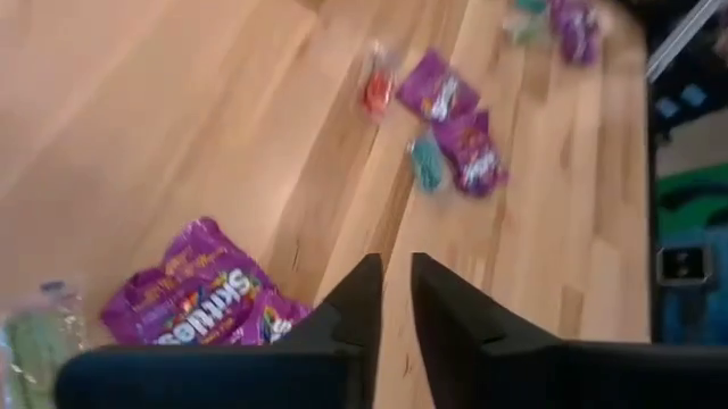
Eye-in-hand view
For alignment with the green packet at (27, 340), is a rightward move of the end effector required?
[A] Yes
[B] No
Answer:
[B] No
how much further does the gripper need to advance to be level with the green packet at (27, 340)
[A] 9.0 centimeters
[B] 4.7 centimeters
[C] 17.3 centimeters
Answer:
[B] 4.7 centimeters
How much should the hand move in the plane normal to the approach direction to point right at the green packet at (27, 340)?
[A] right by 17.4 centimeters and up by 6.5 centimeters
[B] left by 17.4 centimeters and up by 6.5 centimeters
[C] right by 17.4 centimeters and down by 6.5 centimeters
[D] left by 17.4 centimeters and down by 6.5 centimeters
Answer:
[D] left by 17.4 centimeters and down by 6.5 centimeters
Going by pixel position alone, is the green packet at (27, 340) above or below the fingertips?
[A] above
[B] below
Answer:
[B] below
